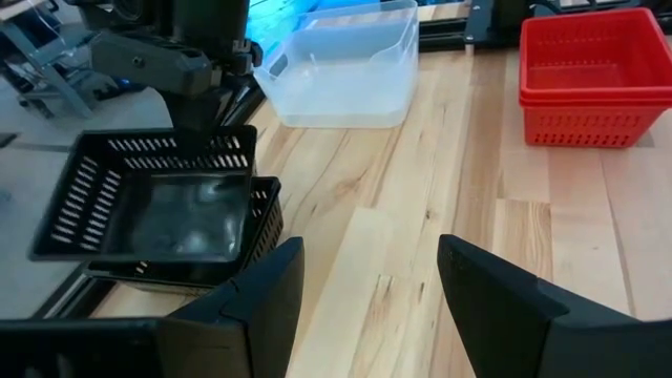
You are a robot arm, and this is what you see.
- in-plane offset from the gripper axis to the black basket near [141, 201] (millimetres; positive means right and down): (-204, 65)
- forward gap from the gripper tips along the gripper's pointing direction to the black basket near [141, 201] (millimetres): 210
